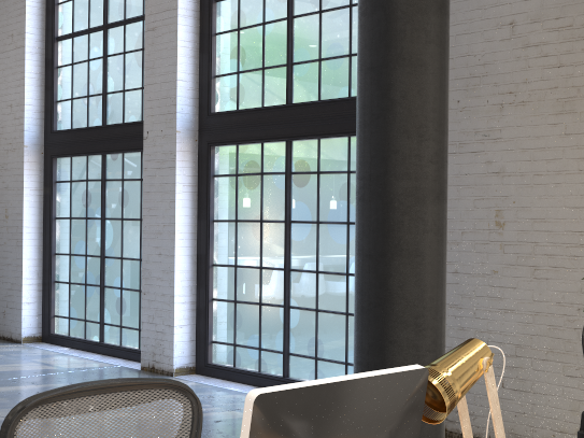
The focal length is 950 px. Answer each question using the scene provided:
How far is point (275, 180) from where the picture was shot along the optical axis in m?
8.51

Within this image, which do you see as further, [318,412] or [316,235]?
[316,235]

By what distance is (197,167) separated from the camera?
9.25 metres

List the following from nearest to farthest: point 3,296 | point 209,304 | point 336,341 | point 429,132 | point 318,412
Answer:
point 318,412
point 429,132
point 336,341
point 209,304
point 3,296

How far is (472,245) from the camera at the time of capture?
6.54 metres

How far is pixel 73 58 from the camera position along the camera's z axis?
11.1 m

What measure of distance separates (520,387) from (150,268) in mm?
4305

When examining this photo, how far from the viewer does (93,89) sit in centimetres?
1079

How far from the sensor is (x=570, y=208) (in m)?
5.99

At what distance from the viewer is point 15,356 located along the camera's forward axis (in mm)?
10264

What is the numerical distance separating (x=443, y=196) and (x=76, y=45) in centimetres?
687

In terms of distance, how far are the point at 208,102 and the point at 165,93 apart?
44 cm

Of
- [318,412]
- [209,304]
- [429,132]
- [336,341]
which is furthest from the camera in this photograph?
[209,304]

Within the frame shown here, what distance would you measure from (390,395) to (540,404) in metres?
4.54

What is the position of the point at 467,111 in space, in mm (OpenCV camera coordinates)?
(1215, -745, 6581)

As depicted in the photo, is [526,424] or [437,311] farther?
[526,424]

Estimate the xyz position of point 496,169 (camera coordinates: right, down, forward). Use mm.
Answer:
(1379, -334, 6404)

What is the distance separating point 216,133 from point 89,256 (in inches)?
104

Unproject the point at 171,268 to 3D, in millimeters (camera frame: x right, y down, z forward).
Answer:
(-1147, 472, 9119)

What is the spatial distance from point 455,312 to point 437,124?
183 cm

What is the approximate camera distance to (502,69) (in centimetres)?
637

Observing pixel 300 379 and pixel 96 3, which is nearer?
pixel 300 379

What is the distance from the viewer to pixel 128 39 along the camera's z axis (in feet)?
33.7
